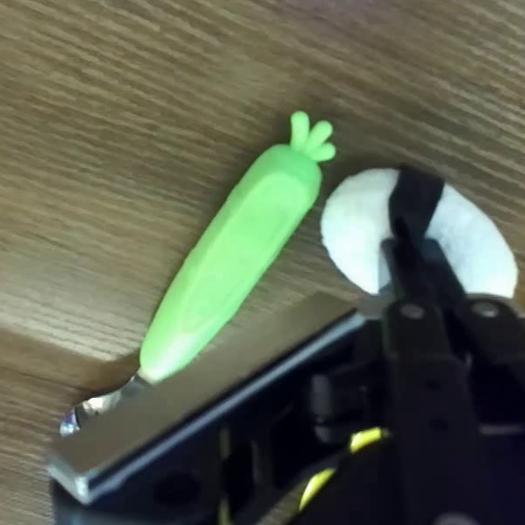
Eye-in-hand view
The green handle at pixel (232, 258) is roughly 2 cm across.
The image puts the green handle at pixel (232, 258) at a depth of 18 cm.
The span of the green handle at pixel (232, 258) along its longest direction is 10 cm.
